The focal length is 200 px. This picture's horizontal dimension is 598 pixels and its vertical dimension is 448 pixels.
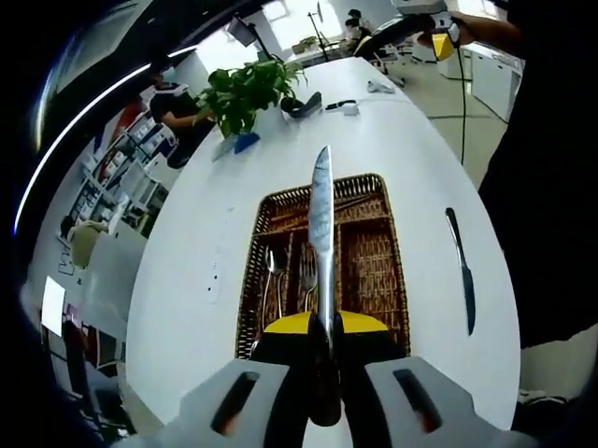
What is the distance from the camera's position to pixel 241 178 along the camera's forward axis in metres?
0.58

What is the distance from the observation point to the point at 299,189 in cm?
39.0

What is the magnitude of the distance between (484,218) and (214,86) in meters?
0.84

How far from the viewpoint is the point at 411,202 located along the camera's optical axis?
344 mm

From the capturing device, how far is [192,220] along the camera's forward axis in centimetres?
57.4

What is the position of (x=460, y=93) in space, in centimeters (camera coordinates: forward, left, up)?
(164.7, -193.5, 184.6)

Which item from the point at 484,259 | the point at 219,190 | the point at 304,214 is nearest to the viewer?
the point at 484,259

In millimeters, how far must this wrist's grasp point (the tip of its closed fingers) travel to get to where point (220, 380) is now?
82

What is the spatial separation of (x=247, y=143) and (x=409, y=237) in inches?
26.94

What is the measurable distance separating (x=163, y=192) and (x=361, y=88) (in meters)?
2.71

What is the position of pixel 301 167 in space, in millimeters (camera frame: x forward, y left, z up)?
(505, 42, 166)

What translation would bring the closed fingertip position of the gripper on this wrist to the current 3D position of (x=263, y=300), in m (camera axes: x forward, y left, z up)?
(0.209, 0.094, -0.077)

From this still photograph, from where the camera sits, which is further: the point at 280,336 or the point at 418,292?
the point at 418,292

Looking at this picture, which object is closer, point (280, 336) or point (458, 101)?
point (280, 336)

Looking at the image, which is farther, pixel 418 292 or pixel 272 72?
pixel 272 72

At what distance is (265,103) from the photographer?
54.9 centimetres

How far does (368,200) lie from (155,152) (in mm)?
5331

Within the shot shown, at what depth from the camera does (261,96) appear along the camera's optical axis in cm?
50.7

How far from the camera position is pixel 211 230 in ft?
1.65

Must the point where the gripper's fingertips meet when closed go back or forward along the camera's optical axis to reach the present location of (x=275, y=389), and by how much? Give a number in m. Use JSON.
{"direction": "back", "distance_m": 0.076}

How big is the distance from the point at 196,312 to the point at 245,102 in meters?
0.61

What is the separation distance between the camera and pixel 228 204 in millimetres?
536

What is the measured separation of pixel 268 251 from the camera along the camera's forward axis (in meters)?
0.37

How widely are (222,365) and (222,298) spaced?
148 mm

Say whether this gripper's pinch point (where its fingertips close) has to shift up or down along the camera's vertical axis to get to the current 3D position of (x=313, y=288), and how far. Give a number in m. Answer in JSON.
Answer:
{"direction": "down", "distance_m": 0.047}

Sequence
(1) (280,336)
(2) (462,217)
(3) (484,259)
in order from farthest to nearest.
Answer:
(2) (462,217), (3) (484,259), (1) (280,336)

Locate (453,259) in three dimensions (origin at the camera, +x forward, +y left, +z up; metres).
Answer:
(0.262, -0.221, -0.049)
